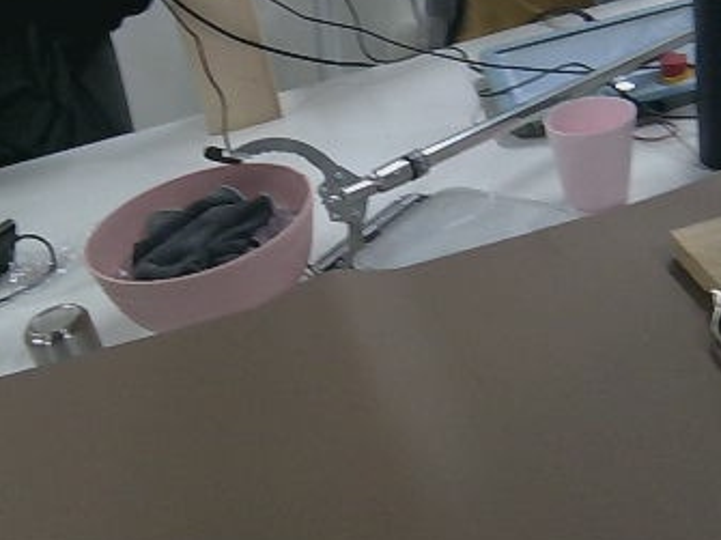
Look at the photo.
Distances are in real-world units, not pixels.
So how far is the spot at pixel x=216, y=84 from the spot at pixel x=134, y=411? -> 58.1 centimetres.
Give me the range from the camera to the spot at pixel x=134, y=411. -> 54.5 centimetres.
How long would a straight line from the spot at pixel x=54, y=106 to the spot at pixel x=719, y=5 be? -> 78.4 centimetres.
